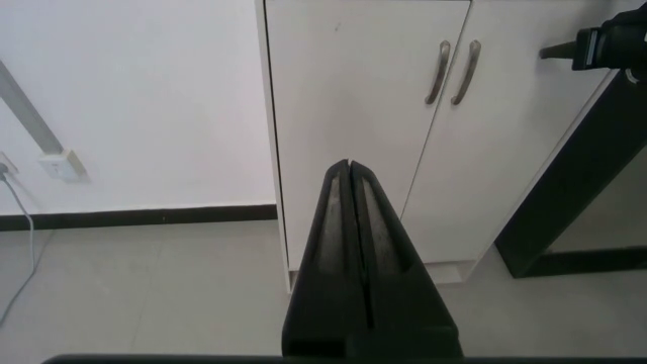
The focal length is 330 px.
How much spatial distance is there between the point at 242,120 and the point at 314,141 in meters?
0.338

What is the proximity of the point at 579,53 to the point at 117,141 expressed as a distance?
2.833ft

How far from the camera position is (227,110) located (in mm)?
738

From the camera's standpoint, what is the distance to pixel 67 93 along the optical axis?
0.686 m

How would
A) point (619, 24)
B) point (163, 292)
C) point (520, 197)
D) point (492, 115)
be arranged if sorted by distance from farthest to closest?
point (163, 292)
point (520, 197)
point (492, 115)
point (619, 24)

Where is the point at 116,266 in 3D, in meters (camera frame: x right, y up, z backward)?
(-0.558, -0.220, -0.904)

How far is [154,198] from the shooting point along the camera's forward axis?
921 millimetres

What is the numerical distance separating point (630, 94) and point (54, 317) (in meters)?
1.307

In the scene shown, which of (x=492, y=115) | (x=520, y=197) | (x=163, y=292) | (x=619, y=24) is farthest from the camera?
(x=163, y=292)

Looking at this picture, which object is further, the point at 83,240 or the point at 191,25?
the point at 83,240

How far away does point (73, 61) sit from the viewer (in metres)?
0.642

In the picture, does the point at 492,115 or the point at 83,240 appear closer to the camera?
the point at 492,115

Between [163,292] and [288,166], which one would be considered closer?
[288,166]

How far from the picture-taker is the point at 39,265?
2.961 feet

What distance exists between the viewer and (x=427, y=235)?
0.710 meters

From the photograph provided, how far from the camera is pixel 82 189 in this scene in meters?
0.877

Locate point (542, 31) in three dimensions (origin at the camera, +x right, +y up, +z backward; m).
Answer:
(0.266, 0.186, -0.401)

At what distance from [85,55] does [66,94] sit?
0.111m

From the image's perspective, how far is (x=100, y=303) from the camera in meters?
0.838

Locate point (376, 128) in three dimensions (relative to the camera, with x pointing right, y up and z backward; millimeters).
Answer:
(78, 81, -481)

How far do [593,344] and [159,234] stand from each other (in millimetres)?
1174

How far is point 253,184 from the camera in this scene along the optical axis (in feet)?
2.991

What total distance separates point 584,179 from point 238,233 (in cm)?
84.7
